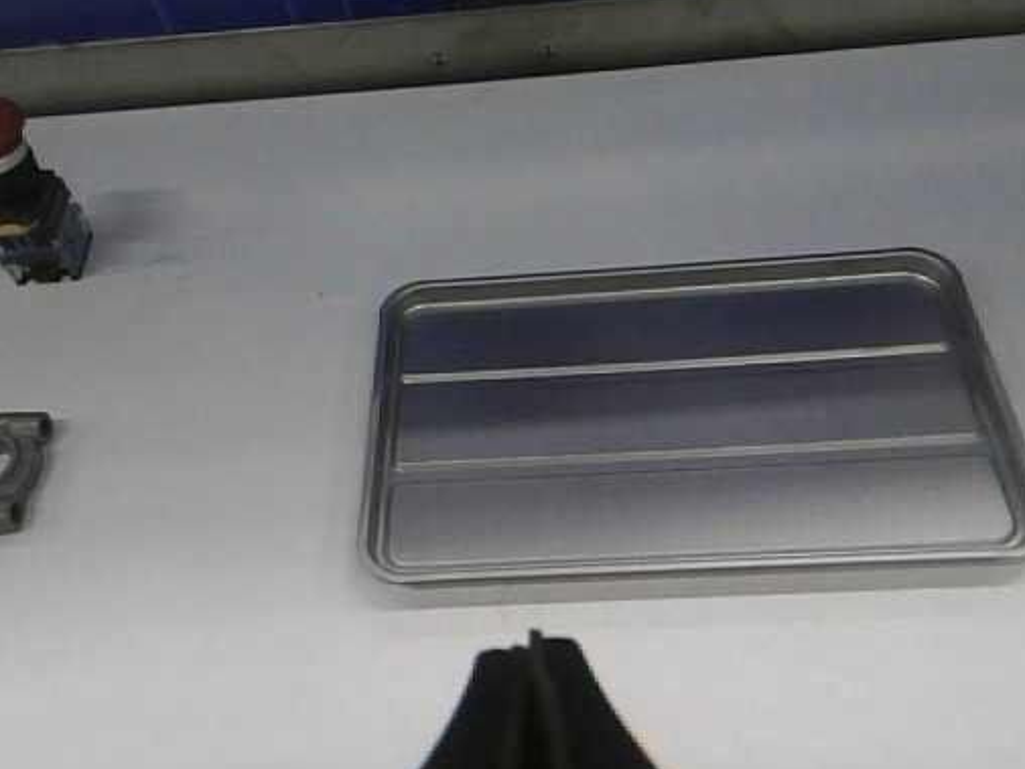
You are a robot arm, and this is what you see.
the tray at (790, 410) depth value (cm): 37.2
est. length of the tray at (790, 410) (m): 0.232
